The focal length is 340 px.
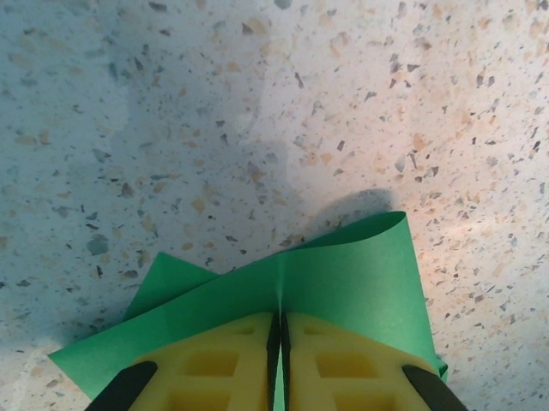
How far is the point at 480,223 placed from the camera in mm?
95

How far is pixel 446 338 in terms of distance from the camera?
0.112 meters

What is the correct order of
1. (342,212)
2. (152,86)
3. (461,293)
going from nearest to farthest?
(152,86), (342,212), (461,293)

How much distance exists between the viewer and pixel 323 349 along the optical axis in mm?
69

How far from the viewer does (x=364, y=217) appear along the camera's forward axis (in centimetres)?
8.5

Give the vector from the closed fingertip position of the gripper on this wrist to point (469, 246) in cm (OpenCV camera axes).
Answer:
(5.6, -2.2, 0.4)

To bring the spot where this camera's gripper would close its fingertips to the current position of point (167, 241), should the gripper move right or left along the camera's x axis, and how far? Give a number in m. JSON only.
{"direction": "left", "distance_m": 0.025}

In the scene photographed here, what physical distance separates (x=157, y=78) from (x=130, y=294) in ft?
0.163

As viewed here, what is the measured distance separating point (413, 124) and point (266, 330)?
5.9 cm

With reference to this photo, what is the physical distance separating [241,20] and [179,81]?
0.016 metres

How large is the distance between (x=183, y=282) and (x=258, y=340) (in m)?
0.023

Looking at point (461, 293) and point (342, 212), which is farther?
point (461, 293)

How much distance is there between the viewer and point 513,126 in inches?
3.32

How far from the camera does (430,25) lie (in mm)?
70

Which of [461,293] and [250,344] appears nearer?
[250,344]

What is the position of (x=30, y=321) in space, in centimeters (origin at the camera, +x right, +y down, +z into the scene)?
(-5.6, 2.7, 7.6)

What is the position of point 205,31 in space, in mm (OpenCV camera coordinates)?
(-13, -32, 61)

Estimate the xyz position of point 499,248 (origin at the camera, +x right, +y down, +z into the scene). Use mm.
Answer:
(69, 13, 101)

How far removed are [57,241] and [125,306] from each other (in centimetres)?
2.2

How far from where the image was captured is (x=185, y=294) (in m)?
0.079

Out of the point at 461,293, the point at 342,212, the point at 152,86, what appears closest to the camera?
the point at 152,86

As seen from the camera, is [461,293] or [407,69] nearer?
[407,69]

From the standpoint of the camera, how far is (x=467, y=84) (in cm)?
7.7

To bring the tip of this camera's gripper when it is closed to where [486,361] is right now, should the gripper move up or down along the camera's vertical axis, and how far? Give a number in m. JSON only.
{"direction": "down", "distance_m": 0.024}

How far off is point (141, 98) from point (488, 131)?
0.082 metres

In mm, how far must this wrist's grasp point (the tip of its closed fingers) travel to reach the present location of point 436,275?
49

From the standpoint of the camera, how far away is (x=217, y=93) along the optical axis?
0.216 ft
